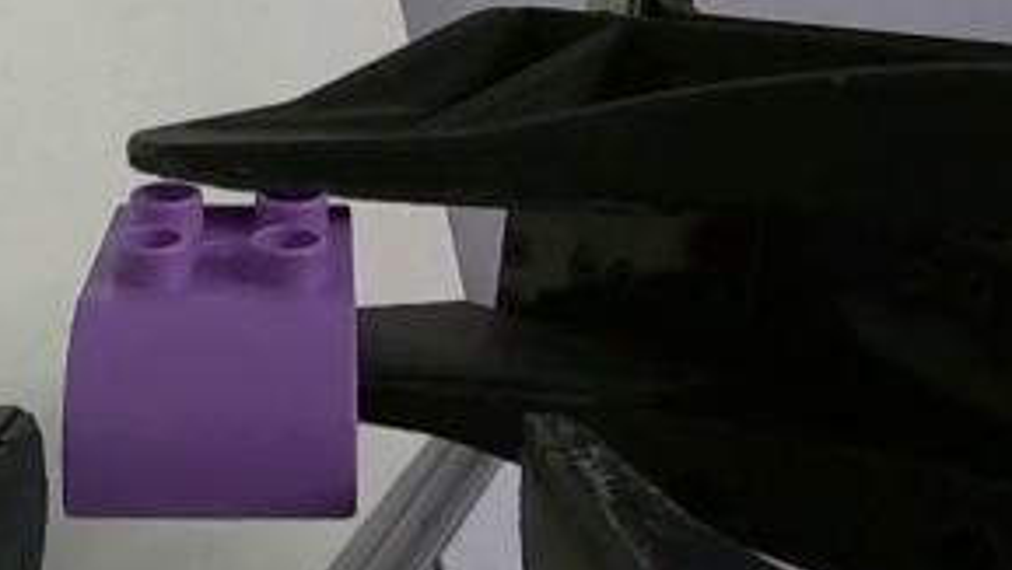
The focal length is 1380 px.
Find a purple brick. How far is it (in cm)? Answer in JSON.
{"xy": [208, 358], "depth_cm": 15.0}
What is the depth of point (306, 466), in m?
0.148
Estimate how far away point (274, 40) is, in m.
0.596
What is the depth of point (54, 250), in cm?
43.8
